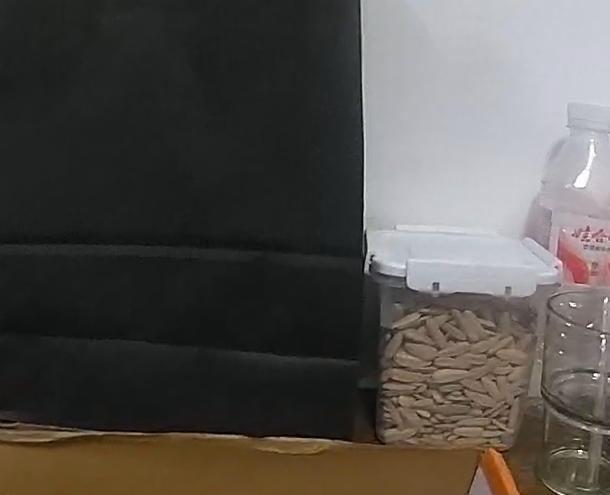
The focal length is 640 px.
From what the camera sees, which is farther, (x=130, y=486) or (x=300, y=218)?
(x=300, y=218)

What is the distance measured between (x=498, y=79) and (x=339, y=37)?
16.5 cm

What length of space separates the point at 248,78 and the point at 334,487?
227mm

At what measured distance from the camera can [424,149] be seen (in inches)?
18.52

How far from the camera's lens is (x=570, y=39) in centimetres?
43.8

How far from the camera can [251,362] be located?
15.39 inches

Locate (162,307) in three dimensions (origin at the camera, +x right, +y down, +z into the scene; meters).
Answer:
(-0.088, 0.037, 0.394)

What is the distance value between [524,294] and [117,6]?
0.972ft

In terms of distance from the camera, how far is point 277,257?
14.85 inches

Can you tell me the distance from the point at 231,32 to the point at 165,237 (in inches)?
5.15

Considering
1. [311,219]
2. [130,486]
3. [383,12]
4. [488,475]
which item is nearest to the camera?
[488,475]

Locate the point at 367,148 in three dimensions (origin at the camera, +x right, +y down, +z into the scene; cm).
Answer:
(4.7, -7.4, 47.5)

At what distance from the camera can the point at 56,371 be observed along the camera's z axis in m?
0.406

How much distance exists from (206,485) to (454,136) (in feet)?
1.026

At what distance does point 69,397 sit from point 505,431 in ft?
0.962

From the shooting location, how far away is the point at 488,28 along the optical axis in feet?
1.459

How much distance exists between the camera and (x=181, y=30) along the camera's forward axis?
0.364 metres

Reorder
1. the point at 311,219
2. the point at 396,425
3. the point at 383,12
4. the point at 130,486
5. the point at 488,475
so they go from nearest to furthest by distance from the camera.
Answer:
the point at 488,475, the point at 130,486, the point at 311,219, the point at 396,425, the point at 383,12

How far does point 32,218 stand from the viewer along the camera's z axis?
15.51 inches

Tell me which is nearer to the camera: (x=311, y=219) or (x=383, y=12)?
(x=311, y=219)

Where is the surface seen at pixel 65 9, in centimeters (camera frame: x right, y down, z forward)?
(-14.5, -15.6, 37.0)

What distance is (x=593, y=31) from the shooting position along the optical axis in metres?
0.434

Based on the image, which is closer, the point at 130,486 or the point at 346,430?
the point at 130,486
